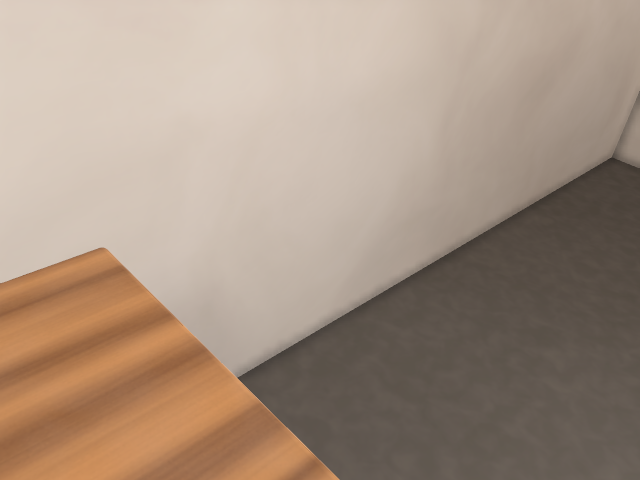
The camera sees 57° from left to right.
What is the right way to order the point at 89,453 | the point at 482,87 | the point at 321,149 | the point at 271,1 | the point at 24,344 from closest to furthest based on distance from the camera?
the point at 89,453 < the point at 24,344 < the point at 271,1 < the point at 321,149 < the point at 482,87

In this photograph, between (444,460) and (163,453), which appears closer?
(163,453)

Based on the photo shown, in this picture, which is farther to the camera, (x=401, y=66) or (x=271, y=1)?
(x=401, y=66)

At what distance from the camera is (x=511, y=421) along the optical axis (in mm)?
1159

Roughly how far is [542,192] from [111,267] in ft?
5.743

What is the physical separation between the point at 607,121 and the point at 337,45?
1468 millimetres

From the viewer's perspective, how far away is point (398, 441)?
1.095 m

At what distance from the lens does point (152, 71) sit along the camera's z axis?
727mm

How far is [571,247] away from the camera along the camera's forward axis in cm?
170.6

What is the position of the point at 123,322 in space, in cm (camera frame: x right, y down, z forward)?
(-12.2, 5.1, 36.4)

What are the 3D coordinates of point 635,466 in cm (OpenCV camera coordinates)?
(59.3, 42.6, 109.9)

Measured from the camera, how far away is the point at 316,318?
1.290m

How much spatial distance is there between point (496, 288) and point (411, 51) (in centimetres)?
70.4

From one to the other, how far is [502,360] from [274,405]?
521 millimetres

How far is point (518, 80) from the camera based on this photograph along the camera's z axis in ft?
4.659

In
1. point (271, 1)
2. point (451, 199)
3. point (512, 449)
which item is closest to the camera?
point (271, 1)

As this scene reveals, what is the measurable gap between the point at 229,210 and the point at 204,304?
0.180 m

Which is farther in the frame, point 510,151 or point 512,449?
point 510,151

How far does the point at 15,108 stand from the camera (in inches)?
24.95

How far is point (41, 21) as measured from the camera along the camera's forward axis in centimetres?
61.0

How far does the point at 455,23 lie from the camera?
44.32 inches

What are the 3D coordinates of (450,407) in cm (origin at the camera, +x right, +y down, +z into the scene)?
(26.2, 33.6, 117.3)

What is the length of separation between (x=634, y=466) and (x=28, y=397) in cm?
113.7
